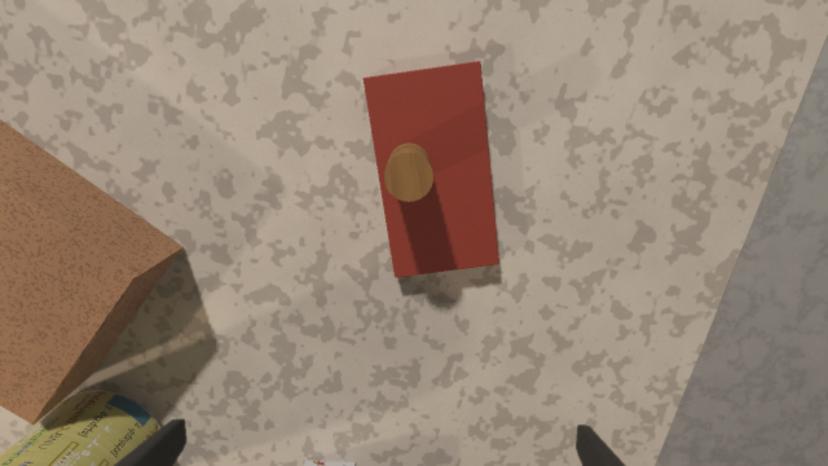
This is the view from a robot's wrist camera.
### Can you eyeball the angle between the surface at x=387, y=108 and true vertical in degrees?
90

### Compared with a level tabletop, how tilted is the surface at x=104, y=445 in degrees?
90

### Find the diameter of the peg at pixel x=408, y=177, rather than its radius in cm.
1.9

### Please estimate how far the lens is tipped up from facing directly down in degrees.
16

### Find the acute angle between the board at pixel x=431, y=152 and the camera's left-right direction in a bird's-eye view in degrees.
82

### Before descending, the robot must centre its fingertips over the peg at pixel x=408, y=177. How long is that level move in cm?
4.7

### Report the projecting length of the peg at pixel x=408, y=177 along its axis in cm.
4.0

